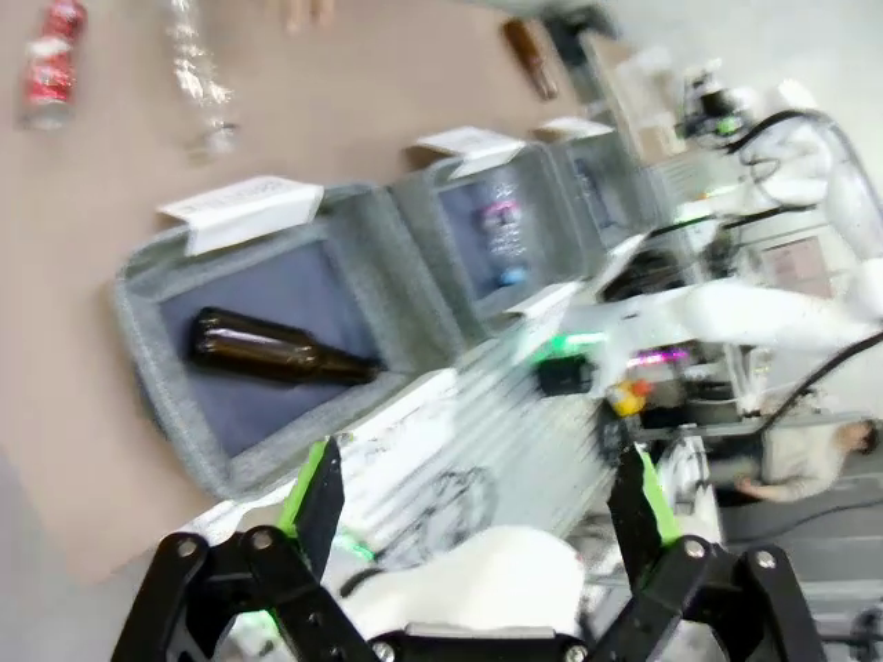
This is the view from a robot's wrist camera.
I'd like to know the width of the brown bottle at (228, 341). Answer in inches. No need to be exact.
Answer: Around 2 inches, I'd say.
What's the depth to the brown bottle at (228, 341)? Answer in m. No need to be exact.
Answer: Depth: 0.43 metres.
